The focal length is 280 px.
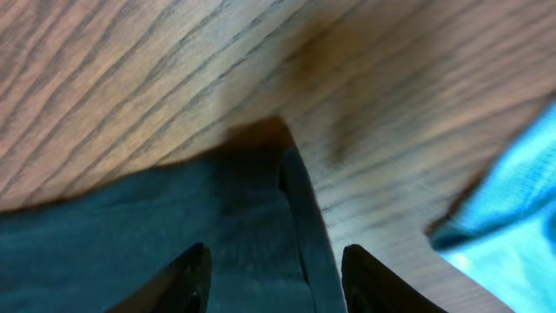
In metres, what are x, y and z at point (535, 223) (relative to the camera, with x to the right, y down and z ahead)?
(0.102, 0.027, 0.110)

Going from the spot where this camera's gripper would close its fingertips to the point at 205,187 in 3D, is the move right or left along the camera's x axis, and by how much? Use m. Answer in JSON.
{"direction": "left", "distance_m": 0.031}

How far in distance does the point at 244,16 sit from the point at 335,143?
5.8cm

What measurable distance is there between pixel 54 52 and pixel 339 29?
0.110m

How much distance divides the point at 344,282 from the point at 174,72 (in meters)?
0.098

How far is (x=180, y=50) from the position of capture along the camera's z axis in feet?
0.342

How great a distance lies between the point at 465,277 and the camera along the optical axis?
0.133m

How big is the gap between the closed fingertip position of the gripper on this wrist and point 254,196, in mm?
36

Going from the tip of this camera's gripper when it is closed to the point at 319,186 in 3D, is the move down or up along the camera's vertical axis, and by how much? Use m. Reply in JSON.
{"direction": "up", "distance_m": 0.021}

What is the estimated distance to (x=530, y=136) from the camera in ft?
0.331

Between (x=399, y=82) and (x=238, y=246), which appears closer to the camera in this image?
(x=399, y=82)

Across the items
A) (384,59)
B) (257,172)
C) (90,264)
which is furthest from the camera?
(90,264)

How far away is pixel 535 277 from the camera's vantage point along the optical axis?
0.117 m

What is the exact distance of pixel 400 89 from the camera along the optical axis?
0.101m

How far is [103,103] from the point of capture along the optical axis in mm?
117

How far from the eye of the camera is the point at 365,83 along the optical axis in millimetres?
102

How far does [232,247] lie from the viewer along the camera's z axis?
0.137 meters

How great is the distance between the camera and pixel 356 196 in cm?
12.2

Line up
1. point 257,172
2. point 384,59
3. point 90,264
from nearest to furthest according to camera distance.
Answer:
1. point 384,59
2. point 257,172
3. point 90,264

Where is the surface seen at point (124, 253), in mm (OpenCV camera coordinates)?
(-80, 52, 148)

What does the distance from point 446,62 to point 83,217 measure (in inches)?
6.88

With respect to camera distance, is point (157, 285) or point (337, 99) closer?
point (157, 285)

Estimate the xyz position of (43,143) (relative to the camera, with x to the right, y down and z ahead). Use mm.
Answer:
(-108, -6, 129)

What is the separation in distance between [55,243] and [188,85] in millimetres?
121

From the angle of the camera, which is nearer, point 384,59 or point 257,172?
point 384,59

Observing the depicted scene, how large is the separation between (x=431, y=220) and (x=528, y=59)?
2.71 inches

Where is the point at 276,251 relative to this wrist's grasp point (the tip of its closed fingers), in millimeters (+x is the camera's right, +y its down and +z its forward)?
(1, 11, 41)
